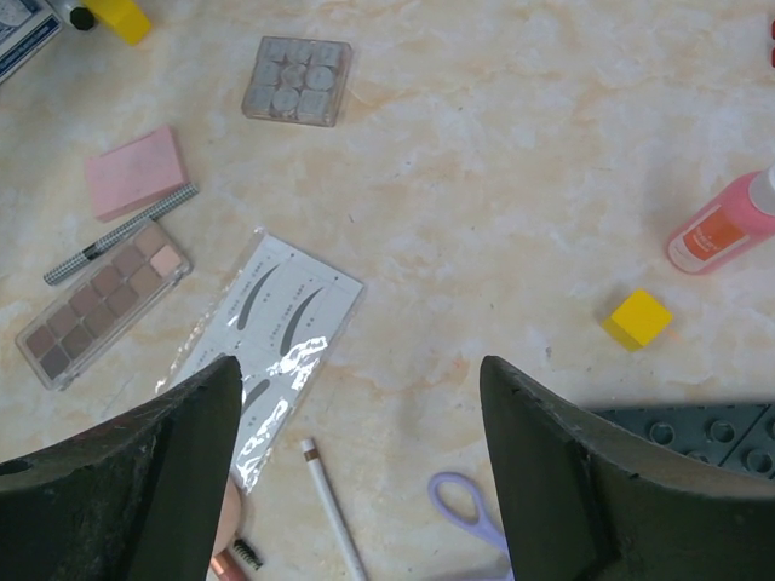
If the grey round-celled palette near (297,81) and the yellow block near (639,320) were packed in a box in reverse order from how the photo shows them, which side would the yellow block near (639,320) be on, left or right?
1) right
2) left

2)

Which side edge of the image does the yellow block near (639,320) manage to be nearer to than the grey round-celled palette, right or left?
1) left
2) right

2)

